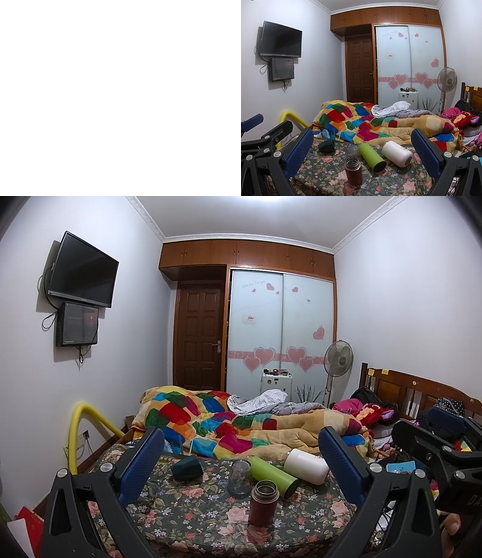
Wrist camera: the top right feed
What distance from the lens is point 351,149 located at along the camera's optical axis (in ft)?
1.595

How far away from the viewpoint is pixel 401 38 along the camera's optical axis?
2.101 meters

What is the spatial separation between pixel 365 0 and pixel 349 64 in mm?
1798

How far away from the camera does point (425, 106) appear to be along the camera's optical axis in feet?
7.221

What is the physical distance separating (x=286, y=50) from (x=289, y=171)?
5.476 feet

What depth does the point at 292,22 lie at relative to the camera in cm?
127.7

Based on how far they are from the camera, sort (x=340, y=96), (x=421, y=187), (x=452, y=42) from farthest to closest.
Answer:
(x=340, y=96), (x=452, y=42), (x=421, y=187)

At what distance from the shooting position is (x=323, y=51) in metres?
2.266

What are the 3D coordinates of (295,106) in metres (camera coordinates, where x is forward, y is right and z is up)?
(1.594, -1.015, -0.130)

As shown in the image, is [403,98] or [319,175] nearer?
[319,175]

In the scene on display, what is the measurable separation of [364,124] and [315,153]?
1.725ft

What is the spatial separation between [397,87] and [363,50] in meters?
1.399

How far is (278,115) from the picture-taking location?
1.253m

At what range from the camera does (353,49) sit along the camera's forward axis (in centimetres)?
303.5

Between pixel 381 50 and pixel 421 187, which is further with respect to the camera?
pixel 381 50

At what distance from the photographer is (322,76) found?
2.318 metres

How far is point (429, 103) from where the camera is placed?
216.9 cm

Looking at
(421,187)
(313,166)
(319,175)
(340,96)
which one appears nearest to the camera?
(421,187)

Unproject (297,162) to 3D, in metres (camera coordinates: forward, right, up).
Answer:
(0.087, -0.062, -0.063)

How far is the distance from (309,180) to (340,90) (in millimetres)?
2863

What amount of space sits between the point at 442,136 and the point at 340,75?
9.372 ft

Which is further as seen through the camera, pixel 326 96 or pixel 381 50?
pixel 326 96

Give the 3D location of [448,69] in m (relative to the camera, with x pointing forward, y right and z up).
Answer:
(1.508, 1.465, 0.480)
